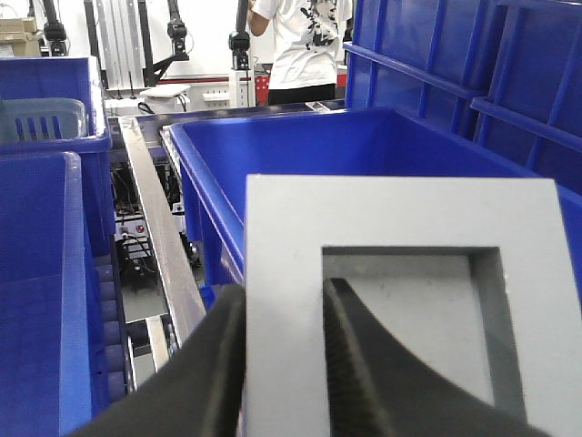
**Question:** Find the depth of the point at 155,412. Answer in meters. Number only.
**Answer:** 0.064

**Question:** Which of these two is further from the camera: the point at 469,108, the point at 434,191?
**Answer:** point at 469,108

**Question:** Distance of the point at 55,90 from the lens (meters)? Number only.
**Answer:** 0.858

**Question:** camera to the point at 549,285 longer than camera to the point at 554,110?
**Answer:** No.

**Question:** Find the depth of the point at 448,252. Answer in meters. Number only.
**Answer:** 0.125

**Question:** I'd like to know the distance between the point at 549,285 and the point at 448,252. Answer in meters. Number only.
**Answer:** 0.027

